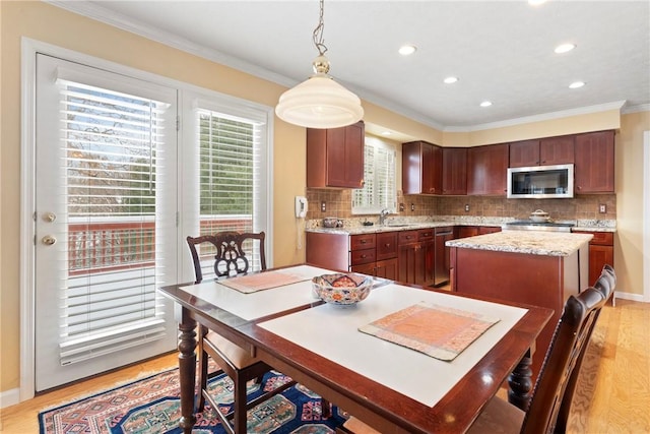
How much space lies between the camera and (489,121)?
490 cm

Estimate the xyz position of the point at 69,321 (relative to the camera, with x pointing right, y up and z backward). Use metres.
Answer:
(-1.63, -0.67, -2.03)

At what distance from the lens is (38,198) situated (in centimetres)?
191

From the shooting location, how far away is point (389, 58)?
9.25ft

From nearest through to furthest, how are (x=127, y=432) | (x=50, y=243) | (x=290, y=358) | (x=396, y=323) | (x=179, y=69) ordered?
(x=290, y=358) < (x=396, y=323) < (x=127, y=432) < (x=50, y=243) < (x=179, y=69)

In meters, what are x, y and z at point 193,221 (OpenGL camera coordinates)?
(-1.07, -0.03, -2.59)

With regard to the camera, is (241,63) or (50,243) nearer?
(50,243)

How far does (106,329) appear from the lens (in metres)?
2.18

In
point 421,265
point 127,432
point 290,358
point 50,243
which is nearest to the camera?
point 290,358

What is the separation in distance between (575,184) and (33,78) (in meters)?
5.54

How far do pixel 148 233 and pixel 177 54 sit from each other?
1406mm

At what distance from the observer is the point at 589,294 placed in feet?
2.22

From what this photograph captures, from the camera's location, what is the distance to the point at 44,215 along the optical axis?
193 centimetres

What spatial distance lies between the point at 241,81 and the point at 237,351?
2.36 m

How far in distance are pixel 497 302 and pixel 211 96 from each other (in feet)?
8.35

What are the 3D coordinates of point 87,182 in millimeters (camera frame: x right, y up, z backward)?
(-1554, 226, -2090)

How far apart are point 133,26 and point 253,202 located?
157cm

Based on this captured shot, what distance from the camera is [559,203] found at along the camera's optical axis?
183 inches

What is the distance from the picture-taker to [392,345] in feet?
2.92

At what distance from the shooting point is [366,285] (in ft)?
4.11

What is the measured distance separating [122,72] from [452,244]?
2.63 meters

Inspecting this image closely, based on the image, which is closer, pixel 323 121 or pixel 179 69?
pixel 323 121

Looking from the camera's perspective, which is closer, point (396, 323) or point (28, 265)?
point (396, 323)
